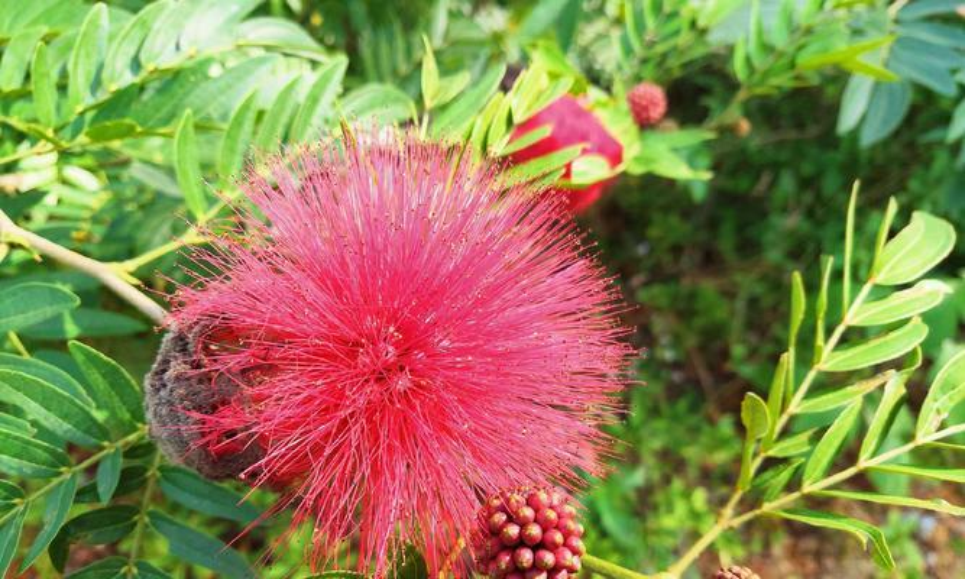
- The green leaf at (848, 249) — how long is it? A rough figure will do. Answer in a sentence.
- I'd put the green leaf at (848, 249) at 2 cm.
- What depth does the camera see the green leaf at (848, 249) at? A rough figure will do. Tell me briefly.
- Maybe 19 cm.
